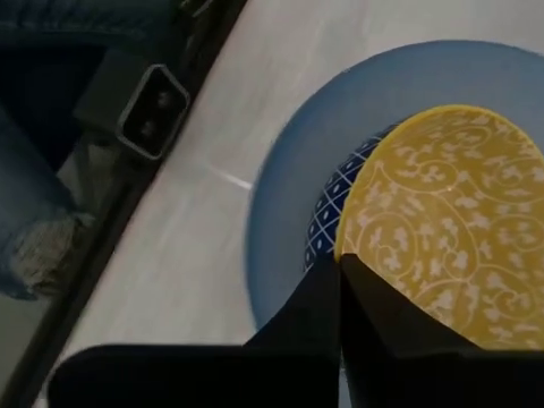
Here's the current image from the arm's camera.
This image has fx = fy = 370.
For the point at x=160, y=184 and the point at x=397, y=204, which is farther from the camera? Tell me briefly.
The point at x=160, y=184 is the farther one.
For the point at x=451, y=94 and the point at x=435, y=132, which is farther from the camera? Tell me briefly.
The point at x=451, y=94 is the farther one.
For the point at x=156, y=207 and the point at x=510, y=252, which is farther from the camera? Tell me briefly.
The point at x=156, y=207 is the farther one.
